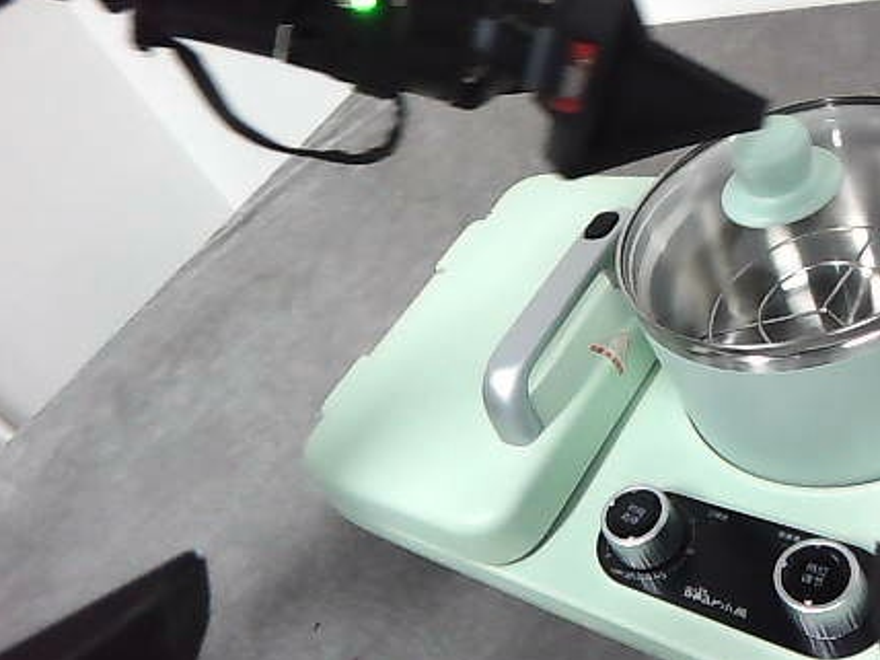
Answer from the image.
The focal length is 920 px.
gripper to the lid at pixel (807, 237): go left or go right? right
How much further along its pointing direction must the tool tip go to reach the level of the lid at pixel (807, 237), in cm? 27.1 cm
